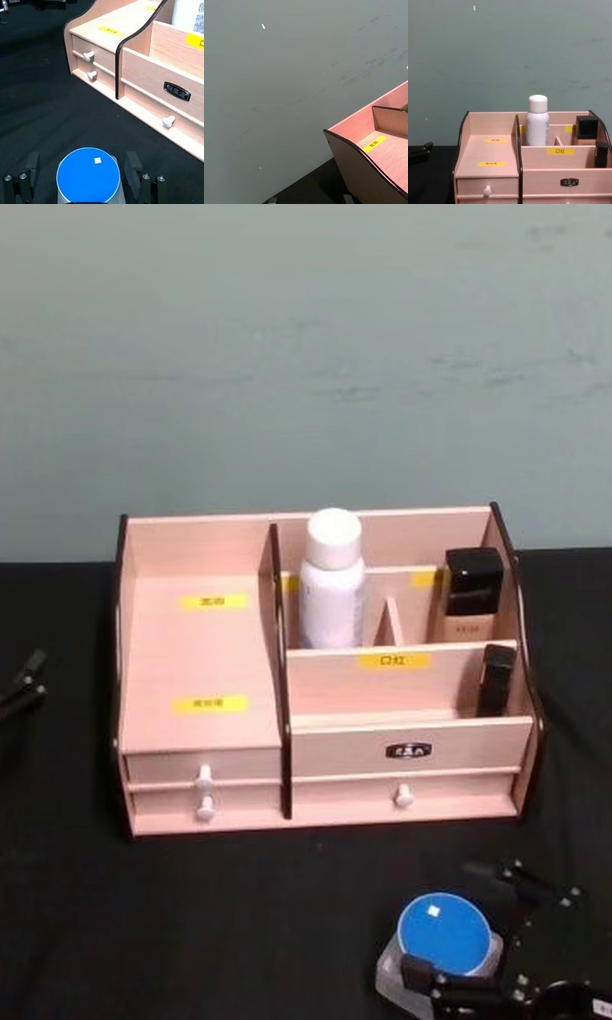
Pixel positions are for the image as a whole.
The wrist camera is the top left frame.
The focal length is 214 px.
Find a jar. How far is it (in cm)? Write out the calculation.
Pixel: (89, 177)
Endpoints: (56, 175), (120, 178)
Size in pixels = sqrt((120 - 56)^2 + (178 - 175)^2) = 64 px
Actual size ≈ 5.4 cm
Distance = focal length * actual size / size in pixels = 214 * 5.4 / 64 = 18.1 cm
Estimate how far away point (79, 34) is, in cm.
32.1
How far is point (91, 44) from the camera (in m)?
0.308
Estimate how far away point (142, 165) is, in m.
0.238
